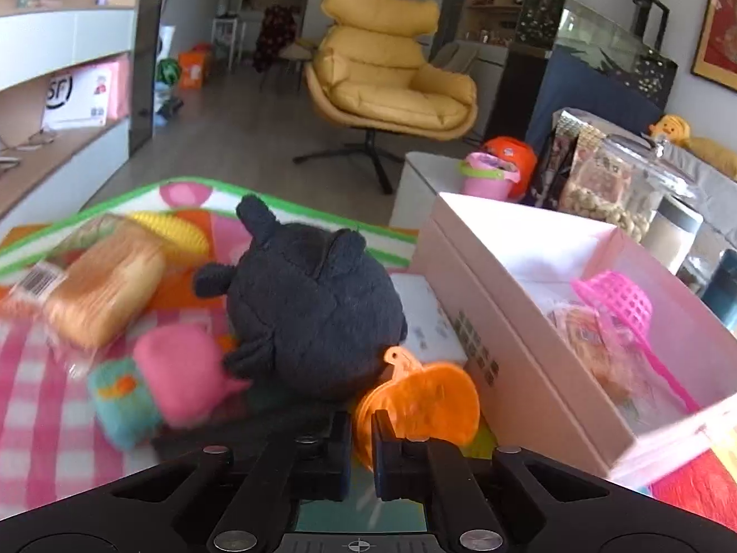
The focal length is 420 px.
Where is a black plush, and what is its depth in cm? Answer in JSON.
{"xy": [310, 308], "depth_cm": 16.2}
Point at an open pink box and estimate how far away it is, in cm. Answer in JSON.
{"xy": [472, 290], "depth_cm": 21.6}
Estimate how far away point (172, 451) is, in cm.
13.7
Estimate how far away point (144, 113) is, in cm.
180.6
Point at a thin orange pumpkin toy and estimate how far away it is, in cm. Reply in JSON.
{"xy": [417, 403], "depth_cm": 15.1}
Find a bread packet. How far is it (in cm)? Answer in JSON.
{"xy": [99, 290], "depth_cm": 17.3}
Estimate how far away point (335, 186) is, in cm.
179.6
